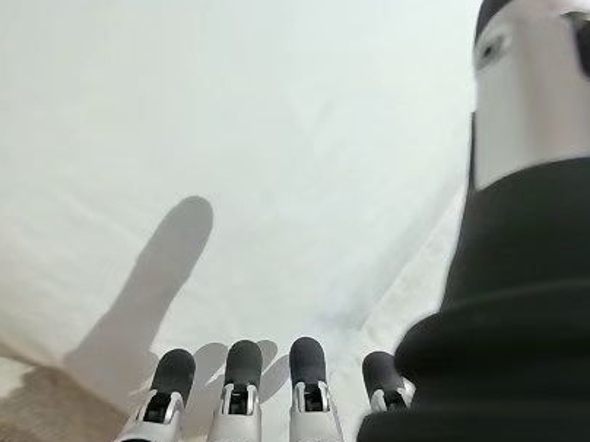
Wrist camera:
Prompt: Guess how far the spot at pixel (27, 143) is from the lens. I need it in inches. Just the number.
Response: 7.4

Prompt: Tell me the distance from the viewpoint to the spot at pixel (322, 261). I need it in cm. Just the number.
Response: 22.7

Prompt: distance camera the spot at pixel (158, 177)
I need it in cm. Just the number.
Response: 20.4

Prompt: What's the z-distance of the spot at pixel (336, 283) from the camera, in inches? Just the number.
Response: 9.0

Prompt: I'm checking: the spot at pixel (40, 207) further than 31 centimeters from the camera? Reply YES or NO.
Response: NO.

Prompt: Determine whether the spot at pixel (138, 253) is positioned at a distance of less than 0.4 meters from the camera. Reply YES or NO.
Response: YES.

